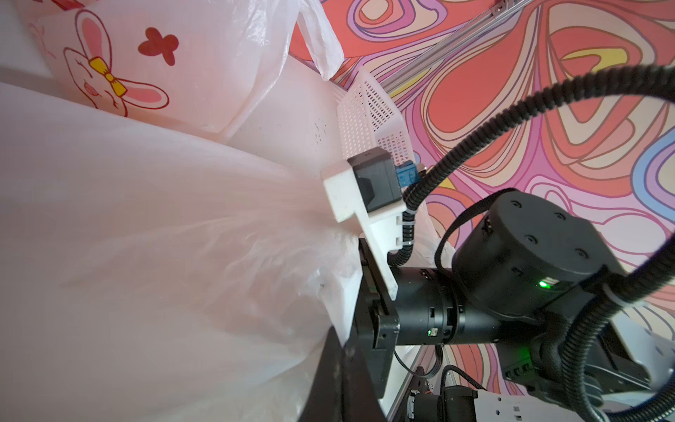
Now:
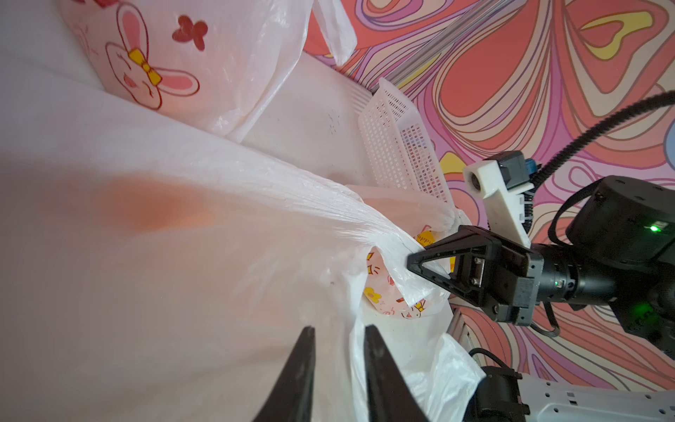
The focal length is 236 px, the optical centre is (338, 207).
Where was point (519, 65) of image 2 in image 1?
[504, 87]
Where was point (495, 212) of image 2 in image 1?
moved
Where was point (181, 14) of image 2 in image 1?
[148, 26]
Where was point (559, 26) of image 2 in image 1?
[542, 53]
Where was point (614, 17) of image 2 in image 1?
[592, 51]
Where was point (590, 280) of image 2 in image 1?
moved
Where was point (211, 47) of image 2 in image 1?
[182, 62]
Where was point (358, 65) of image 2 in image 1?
[348, 73]
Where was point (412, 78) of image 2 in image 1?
[402, 89]
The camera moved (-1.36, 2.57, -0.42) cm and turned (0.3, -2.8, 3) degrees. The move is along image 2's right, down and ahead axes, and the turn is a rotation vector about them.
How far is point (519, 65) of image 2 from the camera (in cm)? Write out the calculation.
Same point in image 1: (504, 87)
Lens distortion: small, but non-square pixels can throw off triangulation
Depth by eye ≈ 61.6 cm
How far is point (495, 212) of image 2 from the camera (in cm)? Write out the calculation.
Same point in image 1: it moved, so can't triangulate
Depth by eye ≈ 24.7 cm
